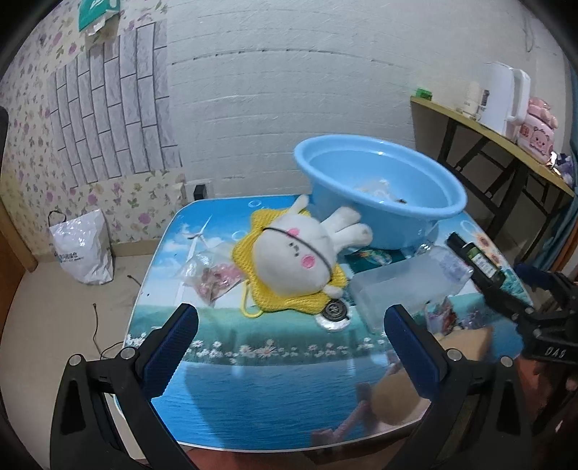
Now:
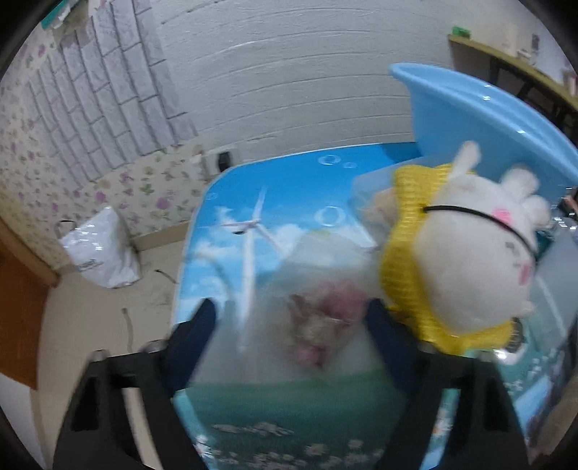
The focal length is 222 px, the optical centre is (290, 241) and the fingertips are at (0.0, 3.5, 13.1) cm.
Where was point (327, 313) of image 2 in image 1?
[218, 278]
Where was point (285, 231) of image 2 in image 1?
[213, 240]
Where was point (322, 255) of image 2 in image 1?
[226, 251]
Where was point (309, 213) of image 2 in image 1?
[230, 233]
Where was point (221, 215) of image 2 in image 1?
[183, 228]
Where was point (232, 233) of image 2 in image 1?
[186, 238]
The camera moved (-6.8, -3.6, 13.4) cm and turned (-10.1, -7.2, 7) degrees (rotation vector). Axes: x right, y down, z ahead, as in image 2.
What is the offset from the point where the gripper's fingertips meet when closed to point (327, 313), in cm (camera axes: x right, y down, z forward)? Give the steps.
Match in image 1: (218, 278)
Lens distortion: small
Without the rotation = (218, 278) rotated by (10.1, 7.2, -7) degrees = (251, 244)
Shift in x = 251 - 327 = -76 px
Pixels from centre = 251 - 290 = -39 px
Depth = (focal length * move right - pixels from centre * move ahead) / shift = (222 * (-6.8) - (-39) * 13.4) / (-76) = (-1509.6 - (-522.6)) / (-76) = -987 / (-76) = 13.0 cm
Right of the camera: about 2.3 cm
Down from the camera: about 4.4 cm
From the fingertips = (right, down, depth) - fingertips = (2.3, 4.4, 13.0) - (0.0, 3.5, 13.1) = (2.3, 0.9, -0.1) cm
Is that point where the fingertips would close? maybe
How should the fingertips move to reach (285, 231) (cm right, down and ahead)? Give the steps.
Match in image 1: (213, 240)
Lens distortion: too large to triangulate
Depth by eye: about 17.0 cm
Right of the camera = (x - centre x) * depth / focal length = (285 - 290) * 17.0 / 222 = -0.4 cm
Down from the camera = (y - centre y) * depth / focal length = (231 - 241) * 17.0 / 222 = -0.8 cm
From the fingertips = (right, down, depth) - fingertips = (-0.4, -0.8, 17.0) - (0.0, 3.5, 13.1) = (-0.4, -4.3, 3.9) cm
Is that point where the fingertips would close? no
